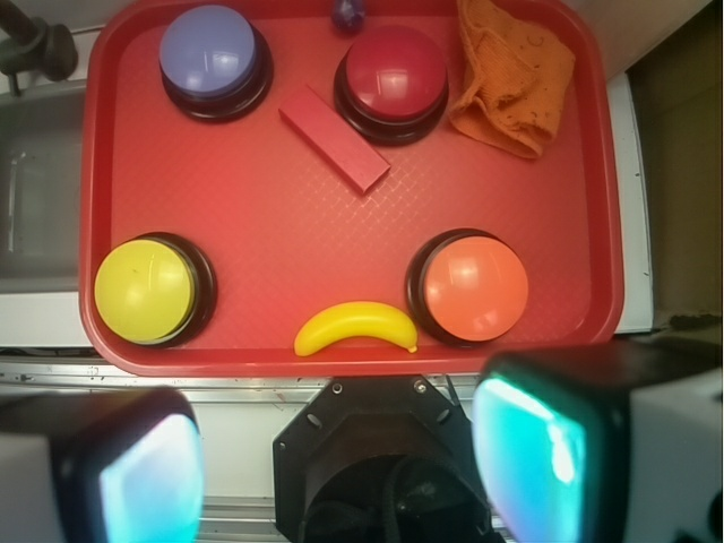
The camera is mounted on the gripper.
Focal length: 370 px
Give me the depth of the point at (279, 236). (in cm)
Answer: 28.8 cm
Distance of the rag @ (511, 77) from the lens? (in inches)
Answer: 10.7 in
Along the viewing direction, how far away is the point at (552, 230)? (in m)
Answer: 0.296 m
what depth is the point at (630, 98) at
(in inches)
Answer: 12.3 in
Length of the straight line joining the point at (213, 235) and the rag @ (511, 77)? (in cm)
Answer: 25.7 cm
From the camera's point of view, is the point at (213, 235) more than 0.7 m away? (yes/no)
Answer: no
